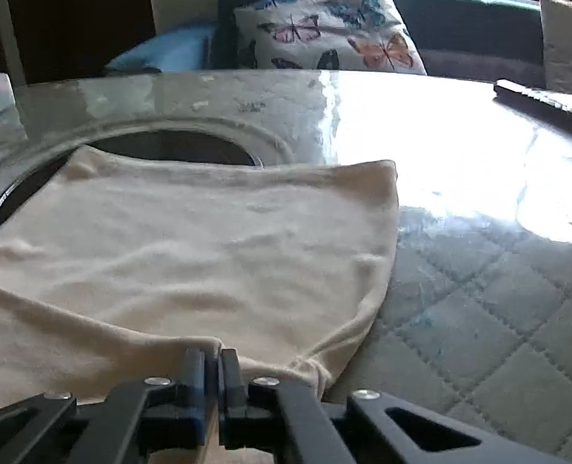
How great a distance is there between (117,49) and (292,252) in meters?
2.47

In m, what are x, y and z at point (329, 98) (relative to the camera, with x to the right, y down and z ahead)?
(0.056, -0.160, 0.541)

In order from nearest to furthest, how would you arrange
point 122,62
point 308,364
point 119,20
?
1. point 308,364
2. point 122,62
3. point 119,20

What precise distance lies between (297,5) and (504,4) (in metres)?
0.90

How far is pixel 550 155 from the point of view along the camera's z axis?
0.42 m

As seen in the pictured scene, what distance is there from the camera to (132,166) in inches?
15.59

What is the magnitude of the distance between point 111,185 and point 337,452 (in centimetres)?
35.0

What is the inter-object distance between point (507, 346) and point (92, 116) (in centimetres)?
52.0

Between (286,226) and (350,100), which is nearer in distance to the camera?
(286,226)

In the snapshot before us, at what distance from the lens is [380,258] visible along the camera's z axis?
0.27 metres

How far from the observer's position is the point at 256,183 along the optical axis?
362 millimetres

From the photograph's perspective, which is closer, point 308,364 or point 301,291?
point 308,364

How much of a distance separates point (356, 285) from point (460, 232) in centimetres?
10.3

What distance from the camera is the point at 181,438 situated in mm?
94

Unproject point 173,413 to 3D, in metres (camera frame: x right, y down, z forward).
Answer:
(-0.025, 0.042, 0.099)

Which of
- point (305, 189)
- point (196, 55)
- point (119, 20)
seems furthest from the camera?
point (119, 20)

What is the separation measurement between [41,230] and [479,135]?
0.43 m

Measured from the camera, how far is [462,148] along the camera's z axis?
423mm

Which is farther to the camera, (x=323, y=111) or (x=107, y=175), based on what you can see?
(x=323, y=111)

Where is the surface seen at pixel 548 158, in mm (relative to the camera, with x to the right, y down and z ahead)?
(271, -76, 413)

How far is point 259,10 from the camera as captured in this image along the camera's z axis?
164.3cm

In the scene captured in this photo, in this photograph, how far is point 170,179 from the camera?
37.6cm

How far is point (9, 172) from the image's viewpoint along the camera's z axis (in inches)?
16.58
